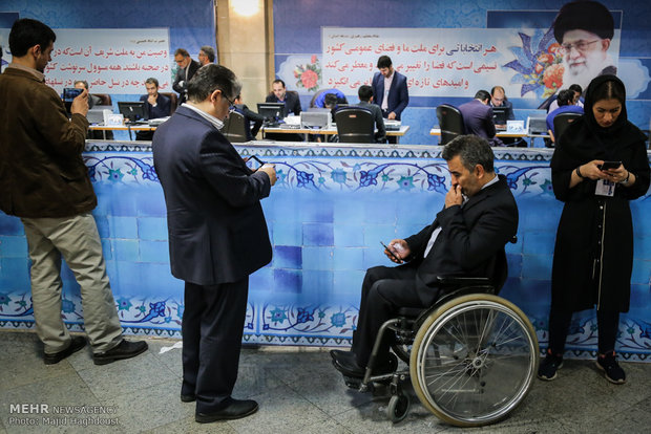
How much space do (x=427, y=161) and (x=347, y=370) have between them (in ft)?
3.47

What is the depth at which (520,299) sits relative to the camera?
2.80 meters

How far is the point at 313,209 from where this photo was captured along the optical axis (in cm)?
279

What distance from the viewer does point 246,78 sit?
29.8ft

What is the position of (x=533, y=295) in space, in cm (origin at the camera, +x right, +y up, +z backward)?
(105, -39, -280)

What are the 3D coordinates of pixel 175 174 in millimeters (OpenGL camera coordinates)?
(-545, 155, -2025)

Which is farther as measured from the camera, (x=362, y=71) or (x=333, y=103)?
(x=362, y=71)

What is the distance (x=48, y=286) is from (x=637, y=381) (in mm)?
2871

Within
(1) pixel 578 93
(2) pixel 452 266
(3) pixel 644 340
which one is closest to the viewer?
(2) pixel 452 266

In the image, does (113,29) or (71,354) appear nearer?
(71,354)

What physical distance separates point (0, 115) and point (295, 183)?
135 cm

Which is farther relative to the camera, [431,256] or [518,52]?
[518,52]

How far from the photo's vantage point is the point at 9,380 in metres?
2.64

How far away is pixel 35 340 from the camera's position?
3.05 meters

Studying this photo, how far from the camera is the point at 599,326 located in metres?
2.64

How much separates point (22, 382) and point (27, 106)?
1.28 metres

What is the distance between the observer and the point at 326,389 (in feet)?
8.39

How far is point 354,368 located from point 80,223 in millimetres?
1463

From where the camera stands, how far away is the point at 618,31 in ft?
28.7

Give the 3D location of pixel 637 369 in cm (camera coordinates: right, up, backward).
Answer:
(153, -75, -273)

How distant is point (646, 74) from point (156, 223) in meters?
8.72

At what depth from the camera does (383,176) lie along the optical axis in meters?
2.72

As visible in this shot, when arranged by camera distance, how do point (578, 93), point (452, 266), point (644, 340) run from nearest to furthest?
1. point (452, 266)
2. point (644, 340)
3. point (578, 93)
